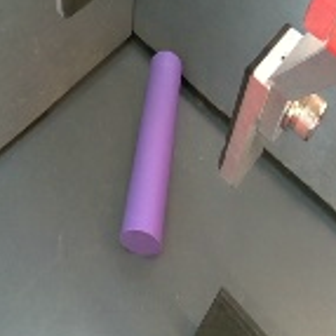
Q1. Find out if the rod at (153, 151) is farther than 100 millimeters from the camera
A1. yes

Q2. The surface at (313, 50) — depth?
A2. about 100 millimeters

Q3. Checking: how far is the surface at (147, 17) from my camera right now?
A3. about 395 millimeters

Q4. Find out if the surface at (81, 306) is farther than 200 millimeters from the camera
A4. yes

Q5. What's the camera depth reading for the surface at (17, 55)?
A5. about 325 millimeters

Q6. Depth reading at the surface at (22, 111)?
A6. about 332 millimeters

